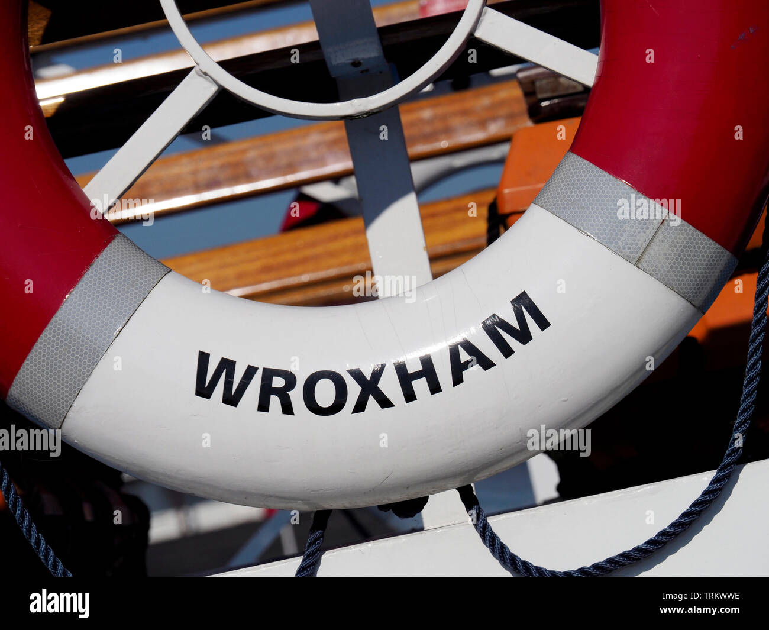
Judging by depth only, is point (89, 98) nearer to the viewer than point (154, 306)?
no
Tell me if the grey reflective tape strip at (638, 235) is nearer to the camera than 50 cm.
no
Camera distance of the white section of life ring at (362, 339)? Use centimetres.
83.3 cm
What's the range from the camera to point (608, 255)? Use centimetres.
81.9 cm
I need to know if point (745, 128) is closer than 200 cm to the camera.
yes
